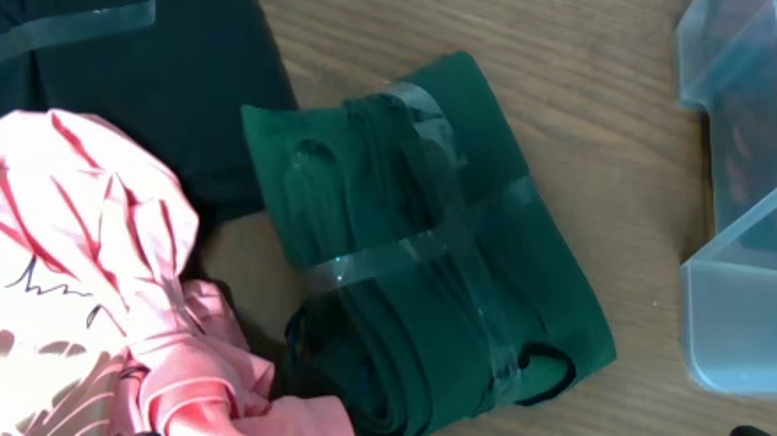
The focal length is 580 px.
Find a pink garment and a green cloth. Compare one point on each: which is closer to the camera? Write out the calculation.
Pink garment: at (48, 350), depth ≈ 22.2 cm
Green cloth: at (357, 186), depth ≈ 24.5 cm
Depths: 22.2 < 24.5
Closer to the camera: pink garment
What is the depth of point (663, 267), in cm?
31.6
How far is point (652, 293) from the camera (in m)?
0.310
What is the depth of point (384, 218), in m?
0.249
